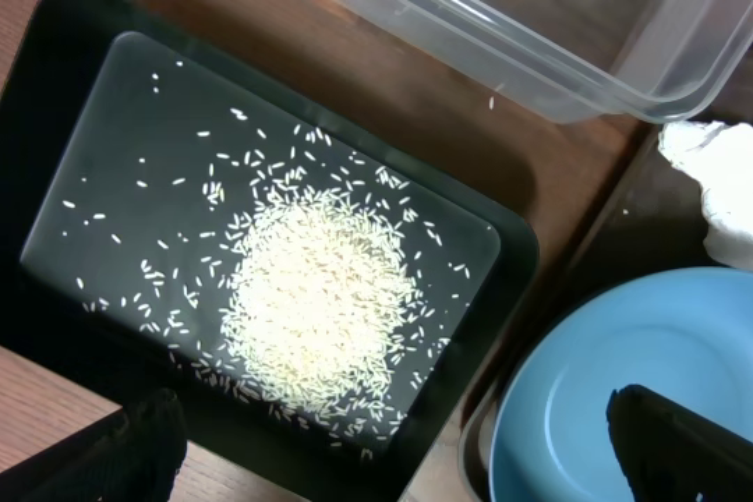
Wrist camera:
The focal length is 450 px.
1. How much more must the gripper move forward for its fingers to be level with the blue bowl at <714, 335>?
14.0 cm
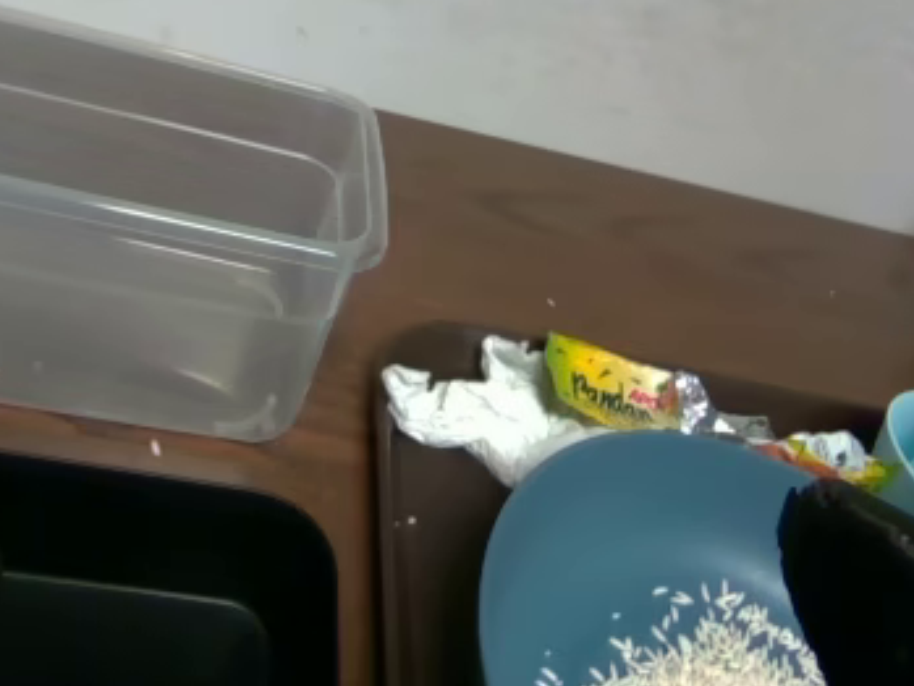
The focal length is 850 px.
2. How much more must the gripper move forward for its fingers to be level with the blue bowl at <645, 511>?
15.4 cm
